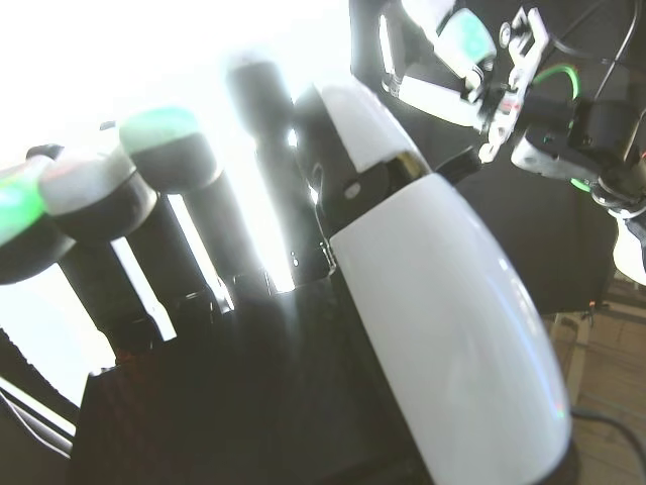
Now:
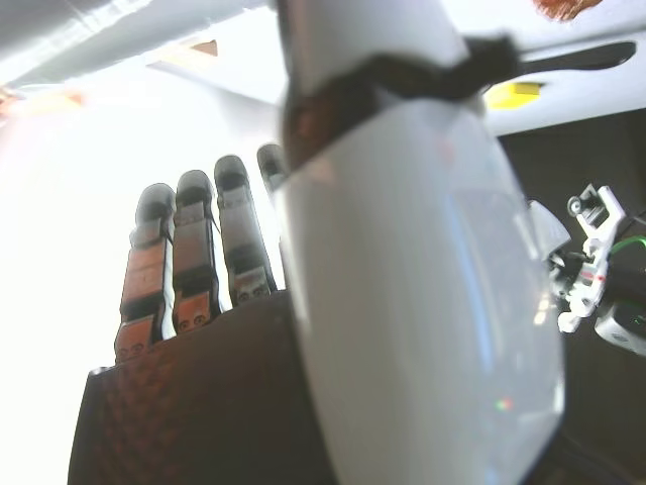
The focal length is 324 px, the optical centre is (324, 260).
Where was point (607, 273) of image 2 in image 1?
[522, 101]
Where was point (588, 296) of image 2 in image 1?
[505, 125]
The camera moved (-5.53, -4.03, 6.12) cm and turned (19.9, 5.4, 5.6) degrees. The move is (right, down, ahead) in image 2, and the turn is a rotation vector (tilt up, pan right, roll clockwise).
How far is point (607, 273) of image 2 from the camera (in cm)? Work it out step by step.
In image 1: (522, 101)
Lens distortion: too large to triangulate
Depth by eye ≈ 16.7 cm
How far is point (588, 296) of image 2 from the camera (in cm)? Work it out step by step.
In image 1: (505, 125)
Lens distortion: too large to triangulate
Depth by eye ≈ 17.0 cm
